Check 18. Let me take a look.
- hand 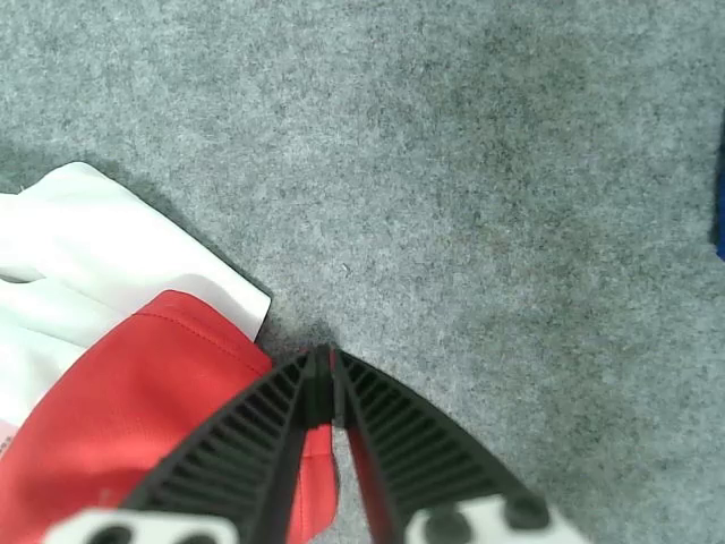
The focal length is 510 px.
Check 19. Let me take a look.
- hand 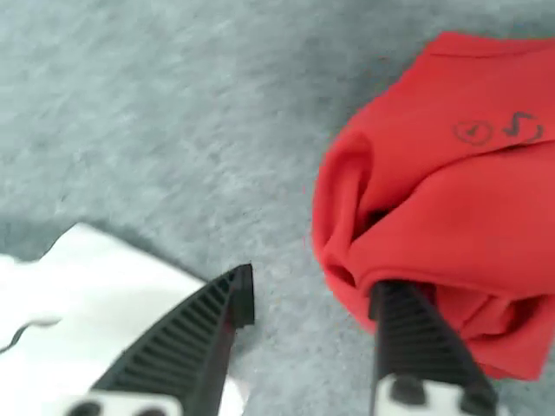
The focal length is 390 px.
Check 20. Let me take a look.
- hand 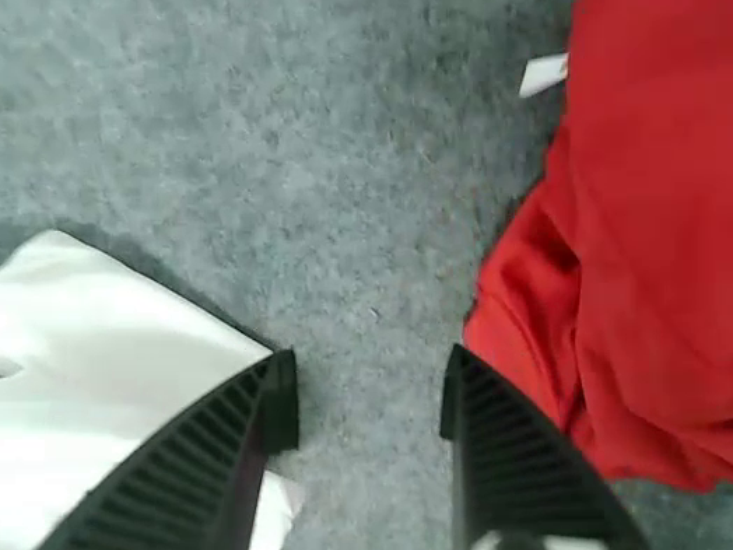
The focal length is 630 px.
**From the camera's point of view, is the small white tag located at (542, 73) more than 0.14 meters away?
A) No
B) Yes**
B) Yes

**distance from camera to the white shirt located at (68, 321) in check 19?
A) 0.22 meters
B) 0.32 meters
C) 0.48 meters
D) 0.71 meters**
A) 0.22 meters

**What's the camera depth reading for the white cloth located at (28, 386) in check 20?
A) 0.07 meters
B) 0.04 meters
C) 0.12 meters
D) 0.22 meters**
D) 0.22 meters

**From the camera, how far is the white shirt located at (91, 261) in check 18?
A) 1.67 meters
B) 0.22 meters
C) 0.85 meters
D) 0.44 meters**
B) 0.22 meters

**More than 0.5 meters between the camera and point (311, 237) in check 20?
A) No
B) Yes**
A) No

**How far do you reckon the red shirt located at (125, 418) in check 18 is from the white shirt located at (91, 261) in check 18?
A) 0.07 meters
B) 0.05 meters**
A) 0.07 meters

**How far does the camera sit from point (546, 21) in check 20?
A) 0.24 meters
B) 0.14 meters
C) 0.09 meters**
A) 0.24 meters

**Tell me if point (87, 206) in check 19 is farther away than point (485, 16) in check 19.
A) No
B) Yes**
B) Yes

